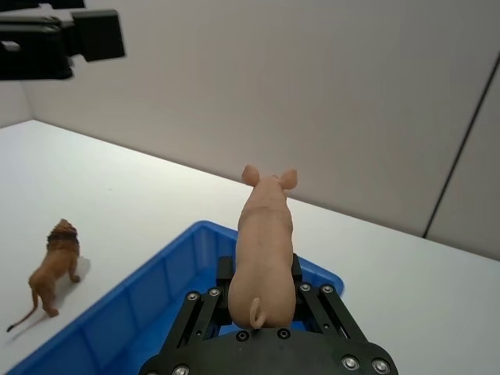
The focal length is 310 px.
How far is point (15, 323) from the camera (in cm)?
32.6
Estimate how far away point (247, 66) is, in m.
0.470
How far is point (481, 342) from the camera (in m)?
0.321
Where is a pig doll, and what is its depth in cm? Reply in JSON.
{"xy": [261, 288], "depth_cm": 14.2}
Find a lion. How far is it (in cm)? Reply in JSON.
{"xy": [63, 245], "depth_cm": 34.5}
